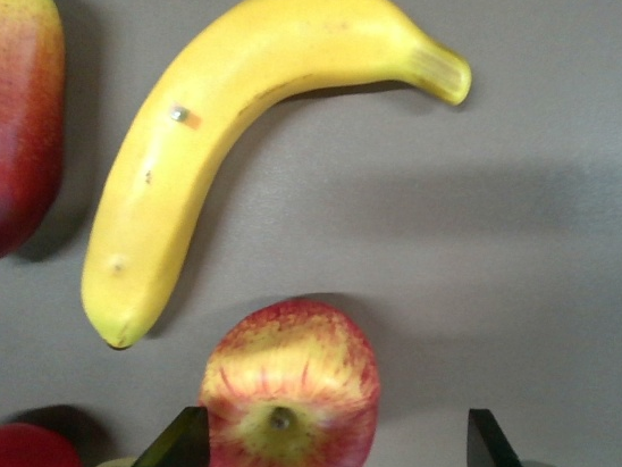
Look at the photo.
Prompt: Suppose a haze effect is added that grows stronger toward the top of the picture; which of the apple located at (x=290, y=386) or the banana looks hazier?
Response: the banana

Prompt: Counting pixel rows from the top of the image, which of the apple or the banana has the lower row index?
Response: the banana

